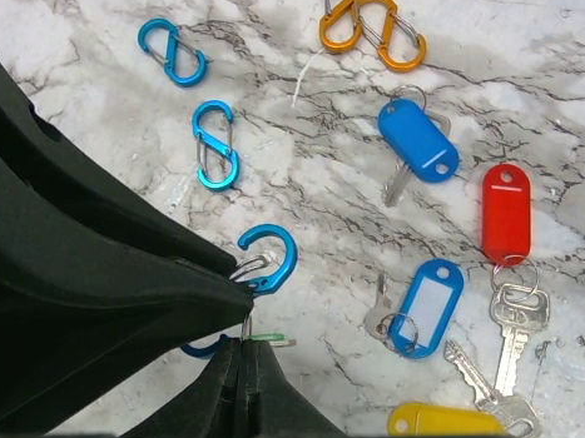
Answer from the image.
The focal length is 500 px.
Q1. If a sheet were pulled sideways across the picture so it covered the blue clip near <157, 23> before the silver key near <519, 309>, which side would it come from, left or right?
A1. left

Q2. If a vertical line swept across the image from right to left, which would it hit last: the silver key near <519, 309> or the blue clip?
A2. the blue clip

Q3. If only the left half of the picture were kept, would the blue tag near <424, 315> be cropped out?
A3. yes

